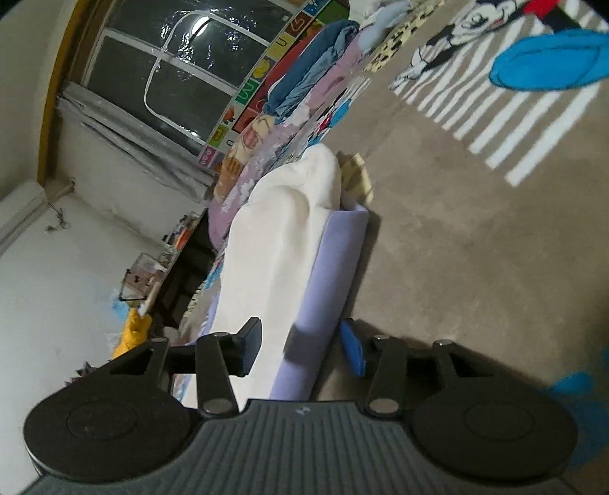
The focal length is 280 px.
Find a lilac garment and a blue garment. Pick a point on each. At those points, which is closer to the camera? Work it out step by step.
Lilac garment: at (333, 273), depth ≈ 17.5 cm
Blue garment: at (333, 40), depth ≈ 91.8 cm
Comparison: 17.5 < 91.8
Answer: lilac garment
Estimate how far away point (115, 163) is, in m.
1.826
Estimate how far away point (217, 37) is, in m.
1.275
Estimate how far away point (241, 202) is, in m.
1.384
